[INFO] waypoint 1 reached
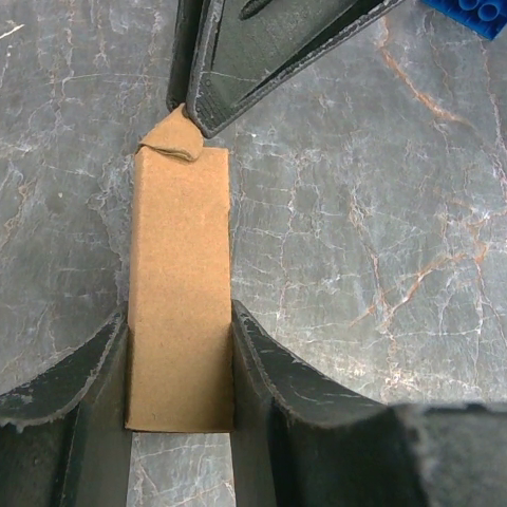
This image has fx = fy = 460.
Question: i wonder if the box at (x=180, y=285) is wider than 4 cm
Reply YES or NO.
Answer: NO

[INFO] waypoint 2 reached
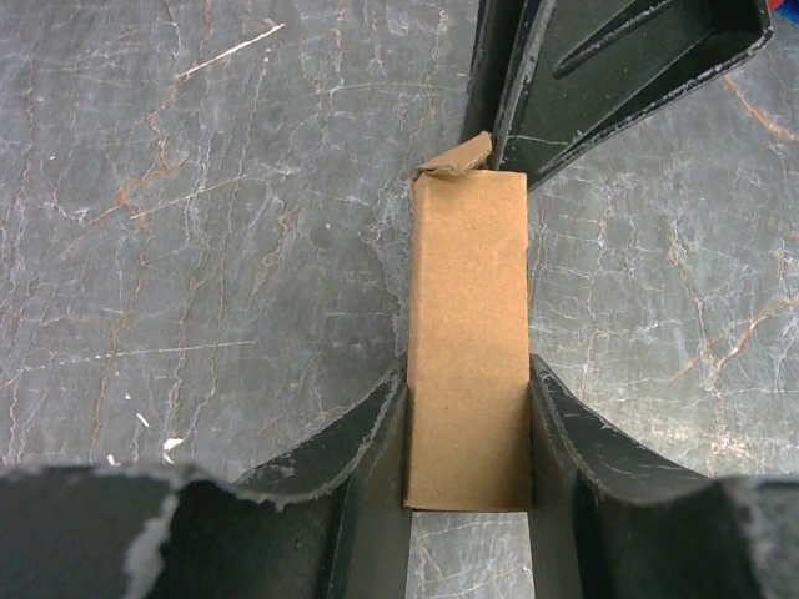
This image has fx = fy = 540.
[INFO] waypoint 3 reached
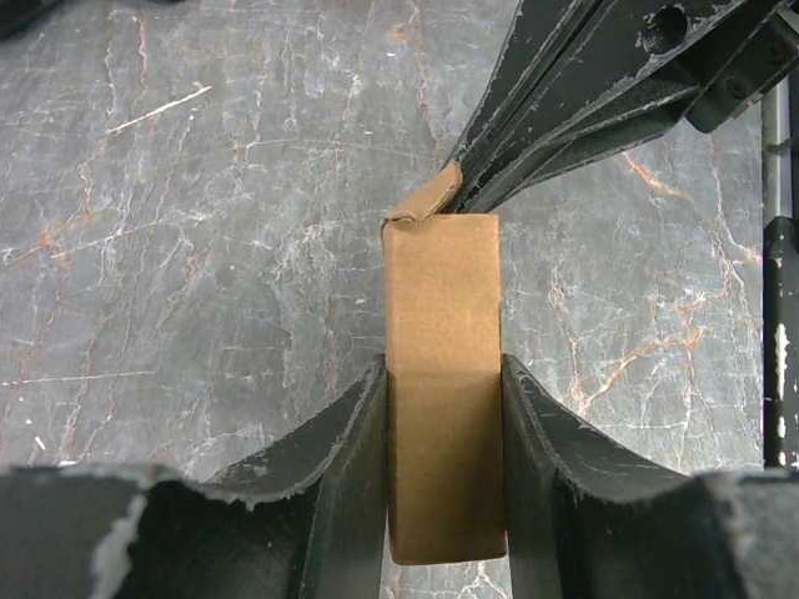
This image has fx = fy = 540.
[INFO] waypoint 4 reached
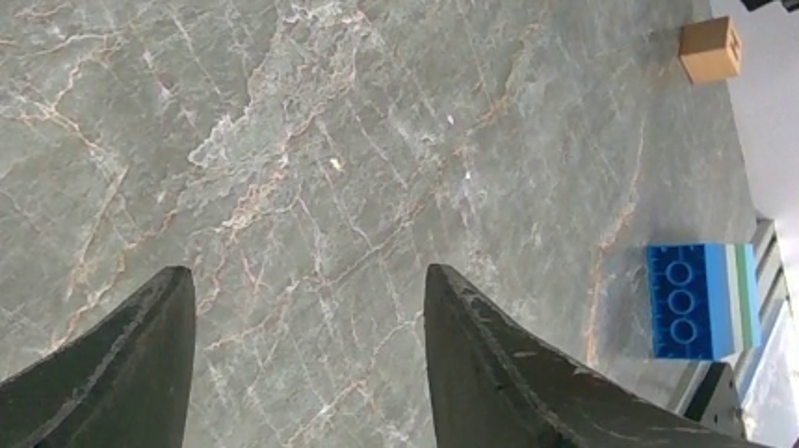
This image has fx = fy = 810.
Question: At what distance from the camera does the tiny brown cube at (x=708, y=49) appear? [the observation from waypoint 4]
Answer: ~52.4 cm

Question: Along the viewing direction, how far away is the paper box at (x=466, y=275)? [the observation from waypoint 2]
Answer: ~12.7 cm

